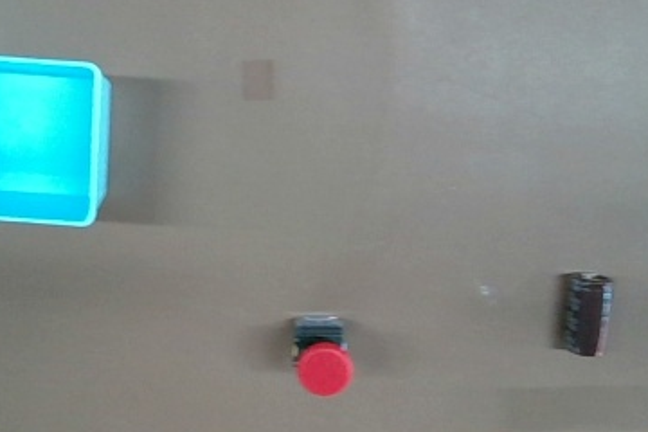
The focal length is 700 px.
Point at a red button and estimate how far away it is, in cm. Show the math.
Pixel: (323, 366)
Endpoints: (296, 369), (351, 369)
Size in pixels = 351 - 296 = 55 px
Real size ≈ 4.0 cm
Depth = focal length * real size / size in pixels = 700 * 4.0 / 55 = 50.9 cm
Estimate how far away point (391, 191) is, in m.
0.547
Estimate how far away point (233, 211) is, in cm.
54.6
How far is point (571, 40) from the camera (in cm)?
53.3
